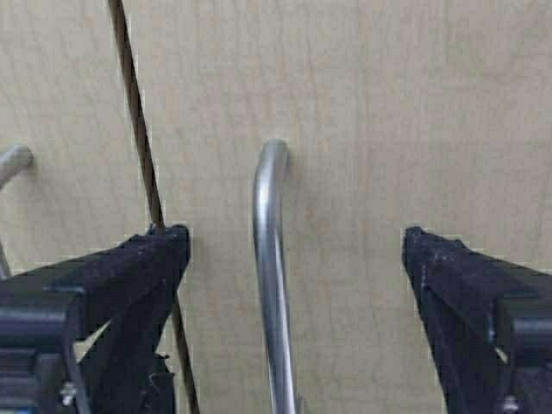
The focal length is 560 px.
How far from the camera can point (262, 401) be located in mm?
224

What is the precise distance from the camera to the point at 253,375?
218 millimetres

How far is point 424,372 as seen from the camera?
0.687 ft

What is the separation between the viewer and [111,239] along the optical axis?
0.641ft

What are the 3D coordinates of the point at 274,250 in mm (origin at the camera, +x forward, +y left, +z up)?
(150, 7, -16)

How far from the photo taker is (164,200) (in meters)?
0.19

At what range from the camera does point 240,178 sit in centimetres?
18.0

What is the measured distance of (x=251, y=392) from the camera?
22.2 centimetres

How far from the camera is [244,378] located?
0.22 metres

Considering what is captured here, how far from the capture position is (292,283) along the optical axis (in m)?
0.20
